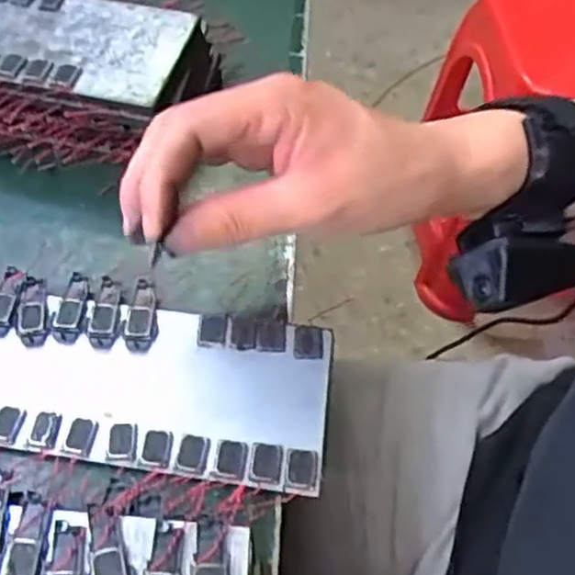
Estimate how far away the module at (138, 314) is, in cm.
35.8
